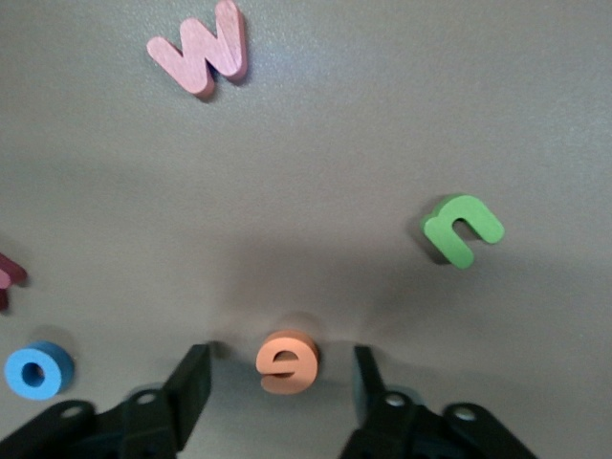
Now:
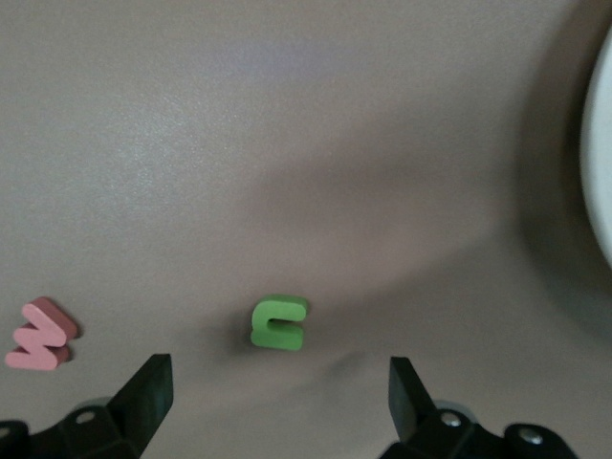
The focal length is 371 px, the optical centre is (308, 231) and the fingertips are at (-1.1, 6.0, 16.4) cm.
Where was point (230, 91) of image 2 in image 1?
out of view
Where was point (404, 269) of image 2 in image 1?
out of view
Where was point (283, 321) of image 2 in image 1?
[471, 233]
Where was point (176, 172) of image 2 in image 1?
out of view
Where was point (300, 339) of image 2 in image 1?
[471, 259]
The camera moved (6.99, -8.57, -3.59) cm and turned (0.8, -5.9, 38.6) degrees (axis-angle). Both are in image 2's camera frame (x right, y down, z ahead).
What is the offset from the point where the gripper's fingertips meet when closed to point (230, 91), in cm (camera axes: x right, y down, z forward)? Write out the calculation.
Match in image 1: out of view, so can't triangulate
Depth by eye ≈ 15.5 cm
Right of the camera = (x - centre x) · depth / focal length = (230 - 308) · 15.5 / 371 = -3.3 cm
Down from the camera = (y - centre y) · depth / focal length = (91 - 231) · 15.5 / 371 = -5.8 cm
From the fingertips = (right, down, depth) - fingertips = (-3.3, -5.8, 15.5) - (-1.1, 6.0, 16.4) = (-2.2, -11.8, -0.9) cm
Would closing now pinch that exact spot? no
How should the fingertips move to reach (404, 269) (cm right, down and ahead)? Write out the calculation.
Match in image 1: out of view, so can't triangulate
Depth by eye ≈ 16.7 cm
Right of the camera = (x - centre x) · depth / focal length = (404 - 308) · 16.7 / 371 = 4.3 cm
Down from the camera = (y - centre y) · depth / focal length = (269 - 231) · 16.7 / 371 = 1.7 cm
From the fingertips = (right, down, depth) - fingertips = (4.3, 1.7, 16.7) - (-1.1, 6.0, 16.4) = (5.4, -4.3, 0.3) cm
Would closing now pinch that exact spot? no
